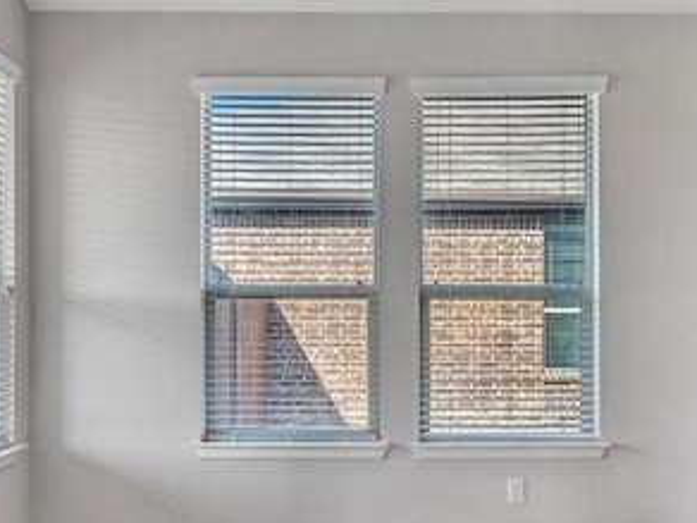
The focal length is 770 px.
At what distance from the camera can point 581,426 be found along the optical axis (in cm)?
375

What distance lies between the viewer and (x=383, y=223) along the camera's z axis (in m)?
3.78

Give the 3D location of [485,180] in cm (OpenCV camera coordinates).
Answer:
(68, -39, 380)

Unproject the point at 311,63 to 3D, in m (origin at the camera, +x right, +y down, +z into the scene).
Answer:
(-0.18, -0.96, 3.83)

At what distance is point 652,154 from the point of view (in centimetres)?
378

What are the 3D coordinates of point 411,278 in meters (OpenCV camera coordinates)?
(0.31, 0.09, 3.76)

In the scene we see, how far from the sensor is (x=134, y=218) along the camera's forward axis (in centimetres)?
379

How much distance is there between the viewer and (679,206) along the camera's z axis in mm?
3761

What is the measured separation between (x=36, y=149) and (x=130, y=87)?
0.55 m

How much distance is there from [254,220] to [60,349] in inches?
45.0

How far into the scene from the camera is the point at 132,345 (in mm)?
3756

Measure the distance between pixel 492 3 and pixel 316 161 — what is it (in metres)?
1.14

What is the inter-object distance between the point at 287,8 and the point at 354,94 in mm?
530

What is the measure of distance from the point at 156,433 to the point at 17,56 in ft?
6.31

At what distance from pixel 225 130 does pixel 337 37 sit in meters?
0.72

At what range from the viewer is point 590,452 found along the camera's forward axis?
3674 mm

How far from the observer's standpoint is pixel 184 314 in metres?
3.76

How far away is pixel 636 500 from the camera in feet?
12.1
